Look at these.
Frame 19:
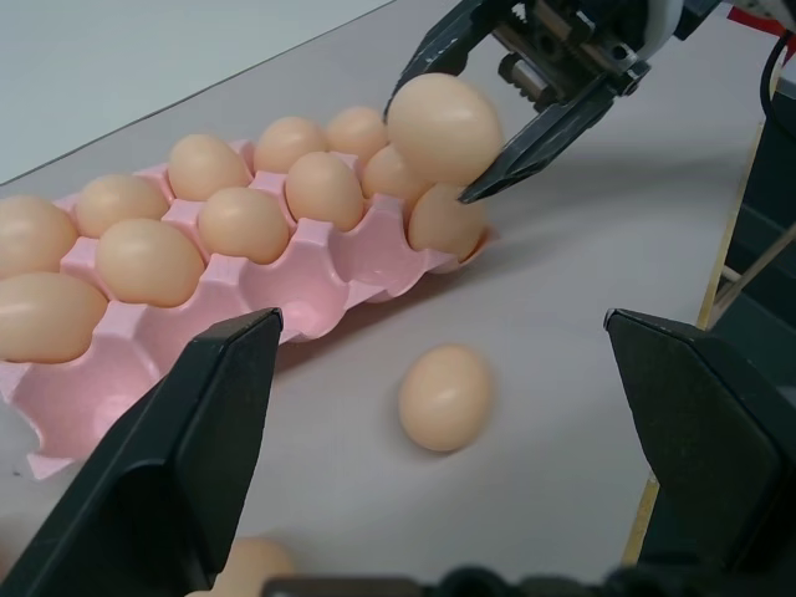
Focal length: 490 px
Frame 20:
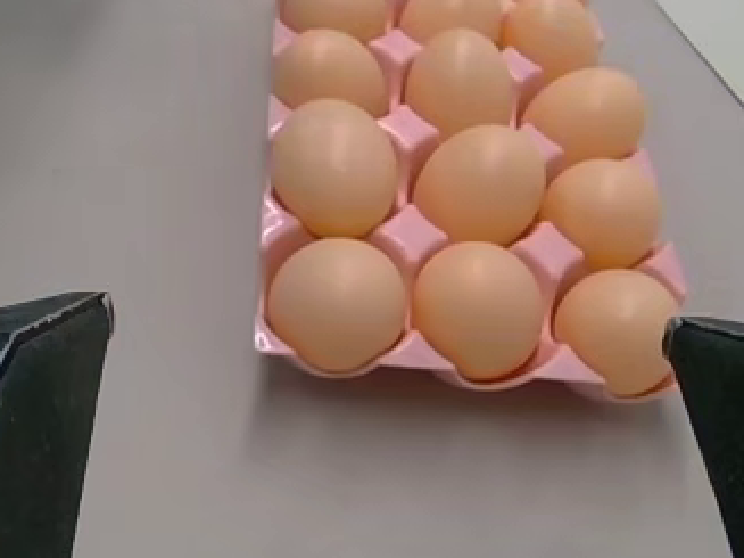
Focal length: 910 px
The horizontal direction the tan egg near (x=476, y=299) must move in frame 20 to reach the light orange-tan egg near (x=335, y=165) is left.
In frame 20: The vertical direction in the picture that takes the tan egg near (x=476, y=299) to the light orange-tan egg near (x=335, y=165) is up.
